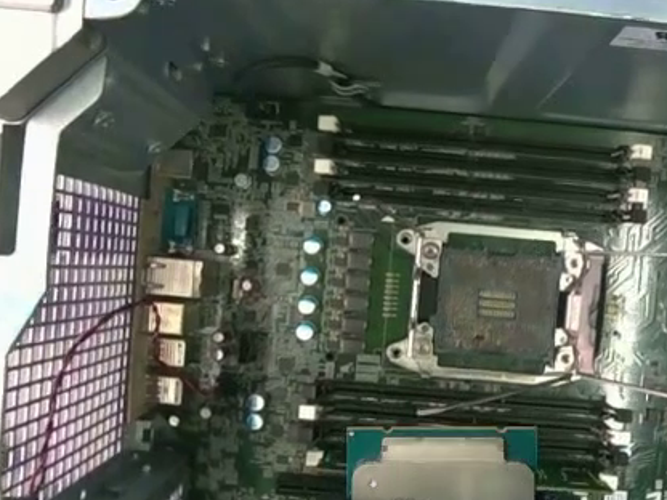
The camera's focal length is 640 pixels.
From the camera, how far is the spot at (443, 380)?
30.7 cm
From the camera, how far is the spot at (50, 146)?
18.6 cm
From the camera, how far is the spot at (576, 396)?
30.1 cm
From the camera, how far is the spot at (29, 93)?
18.2 cm
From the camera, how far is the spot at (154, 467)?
29.8 cm
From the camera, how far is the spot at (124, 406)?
28.4 cm
